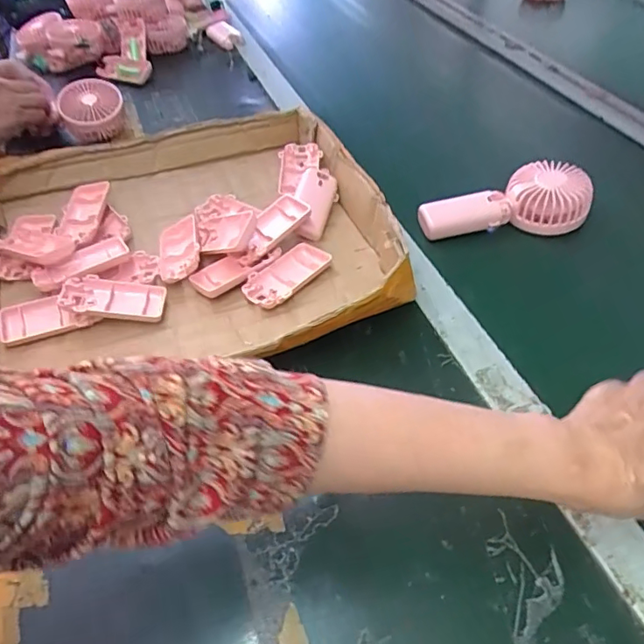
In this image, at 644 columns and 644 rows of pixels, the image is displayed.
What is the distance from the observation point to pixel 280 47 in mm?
1391

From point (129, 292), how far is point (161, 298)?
0.109 feet

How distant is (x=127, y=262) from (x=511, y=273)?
0.435m

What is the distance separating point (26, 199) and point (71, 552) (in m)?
0.569

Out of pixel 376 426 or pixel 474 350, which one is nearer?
pixel 376 426

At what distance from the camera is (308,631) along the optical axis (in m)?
0.342

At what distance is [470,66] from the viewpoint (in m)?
1.450

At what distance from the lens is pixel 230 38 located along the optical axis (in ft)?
3.516

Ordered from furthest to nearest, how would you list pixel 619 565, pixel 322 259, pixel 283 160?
pixel 283 160 > pixel 322 259 > pixel 619 565

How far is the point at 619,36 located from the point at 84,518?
162.6cm

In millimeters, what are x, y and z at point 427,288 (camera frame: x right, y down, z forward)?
(109, -35, 558)

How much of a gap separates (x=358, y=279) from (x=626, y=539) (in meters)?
0.324

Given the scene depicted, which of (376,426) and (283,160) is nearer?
(376,426)

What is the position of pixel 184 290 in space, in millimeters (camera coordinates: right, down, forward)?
(-144, -33, 556)

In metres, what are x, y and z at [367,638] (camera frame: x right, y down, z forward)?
(0.030, 0.204, 0.340)

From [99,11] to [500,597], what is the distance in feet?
3.726

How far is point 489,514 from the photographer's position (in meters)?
0.393

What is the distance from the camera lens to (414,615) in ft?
1.142

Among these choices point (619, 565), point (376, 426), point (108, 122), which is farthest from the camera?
point (108, 122)

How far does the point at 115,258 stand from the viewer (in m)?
0.562

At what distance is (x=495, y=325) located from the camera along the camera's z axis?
2.157 feet

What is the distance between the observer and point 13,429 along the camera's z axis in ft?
0.669

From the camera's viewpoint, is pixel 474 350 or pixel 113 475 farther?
pixel 474 350
